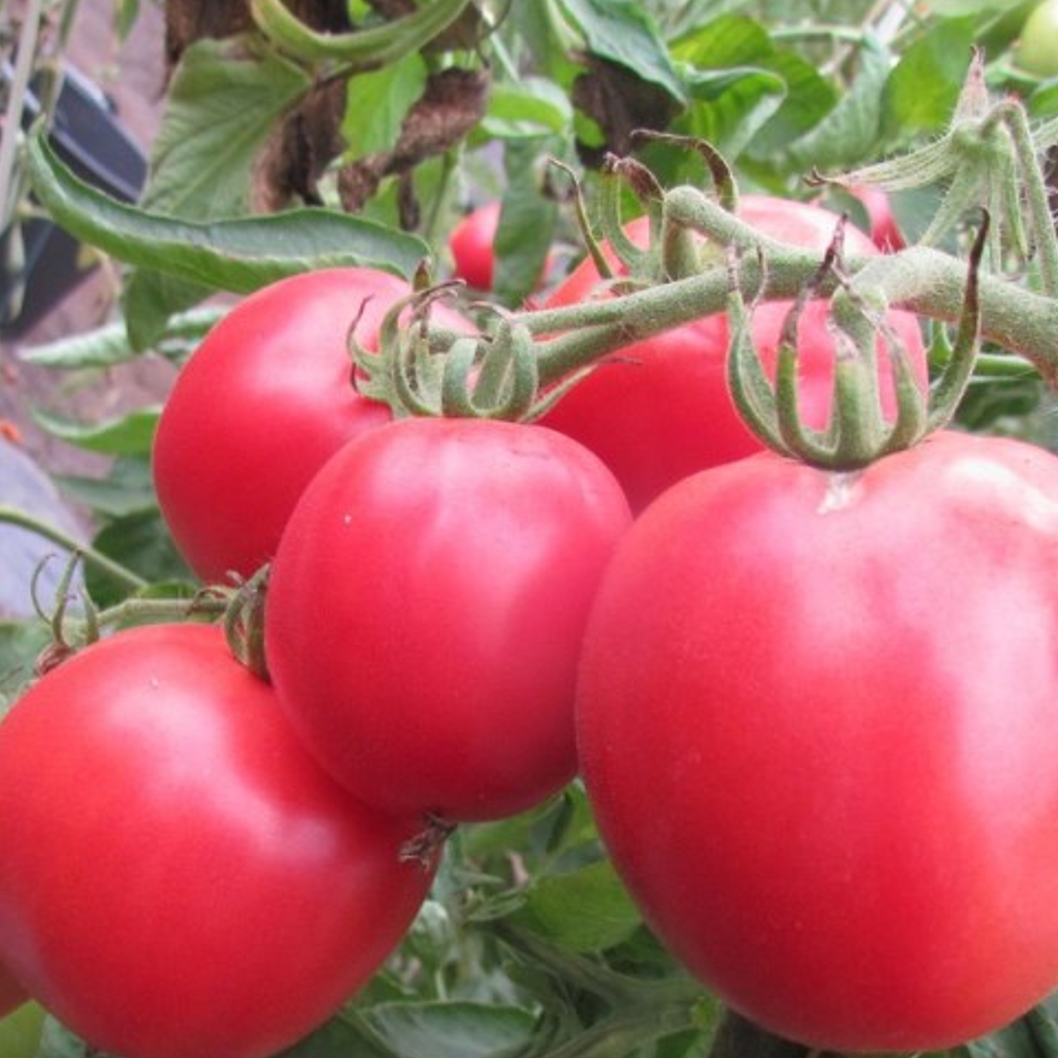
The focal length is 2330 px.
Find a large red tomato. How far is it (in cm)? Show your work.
Position in the image: (878, 735)
Opposite edges: (821, 1048), (935, 436)
Size in the image = √((935 - 821)² + (1048 - 436)²) = 623 px
Real size ≈ 8.2 cm
Distance from the camera = focal length × real size / size in the image = 2330 × 8.2 / 623 = 30.7 cm
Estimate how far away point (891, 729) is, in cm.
30.1
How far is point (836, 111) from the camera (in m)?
0.539
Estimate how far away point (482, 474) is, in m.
0.334
